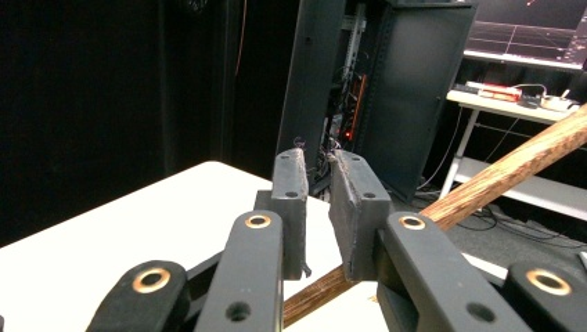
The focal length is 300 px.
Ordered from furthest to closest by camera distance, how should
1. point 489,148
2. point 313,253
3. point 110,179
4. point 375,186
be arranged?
point 489,148
point 110,179
point 313,253
point 375,186

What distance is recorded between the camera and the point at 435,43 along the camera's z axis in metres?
1.425

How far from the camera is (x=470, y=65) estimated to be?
1592 millimetres

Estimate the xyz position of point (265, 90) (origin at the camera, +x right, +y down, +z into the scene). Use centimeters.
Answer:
(-12.5, -34.5, 137.8)

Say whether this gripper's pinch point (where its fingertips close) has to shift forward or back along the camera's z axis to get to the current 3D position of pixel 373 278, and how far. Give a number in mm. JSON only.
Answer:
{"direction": "back", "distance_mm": 32}

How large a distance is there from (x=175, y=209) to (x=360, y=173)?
441mm

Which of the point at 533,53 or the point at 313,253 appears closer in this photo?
the point at 313,253

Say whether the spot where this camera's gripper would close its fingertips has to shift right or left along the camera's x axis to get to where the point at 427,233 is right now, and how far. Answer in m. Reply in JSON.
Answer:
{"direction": "right", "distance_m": 0.021}

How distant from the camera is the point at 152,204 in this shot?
1.574ft

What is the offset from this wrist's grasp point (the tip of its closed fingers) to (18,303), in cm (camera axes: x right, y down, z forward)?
(-28.2, 13.1, 18.7)

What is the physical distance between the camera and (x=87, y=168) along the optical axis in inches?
42.35

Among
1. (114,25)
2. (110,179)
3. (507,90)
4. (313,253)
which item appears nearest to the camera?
(313,253)

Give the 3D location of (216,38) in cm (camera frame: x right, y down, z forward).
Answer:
(-33.2, -56.1, 131.2)

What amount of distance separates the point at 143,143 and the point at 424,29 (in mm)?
1422

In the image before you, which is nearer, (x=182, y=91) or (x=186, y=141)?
(x=182, y=91)

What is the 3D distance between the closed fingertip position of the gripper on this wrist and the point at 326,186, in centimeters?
168.3

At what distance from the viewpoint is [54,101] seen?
92.4 centimetres

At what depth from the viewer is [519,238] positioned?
65.01 inches

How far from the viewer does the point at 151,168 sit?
1297 mm

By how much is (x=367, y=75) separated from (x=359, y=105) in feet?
0.632

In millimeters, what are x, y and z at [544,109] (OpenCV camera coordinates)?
(988, -220, 1168)

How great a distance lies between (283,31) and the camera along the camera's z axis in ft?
4.103

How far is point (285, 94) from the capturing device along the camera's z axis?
4.401 feet

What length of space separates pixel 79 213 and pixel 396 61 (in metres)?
1.672

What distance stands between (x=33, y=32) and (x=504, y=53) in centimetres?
180.8

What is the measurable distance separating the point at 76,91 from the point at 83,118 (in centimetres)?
9.0
